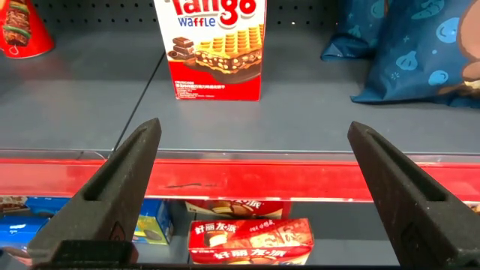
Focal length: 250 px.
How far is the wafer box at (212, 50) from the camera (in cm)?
25.0
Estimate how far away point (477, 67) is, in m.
0.225
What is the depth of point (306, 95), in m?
0.297
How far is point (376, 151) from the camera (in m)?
0.099
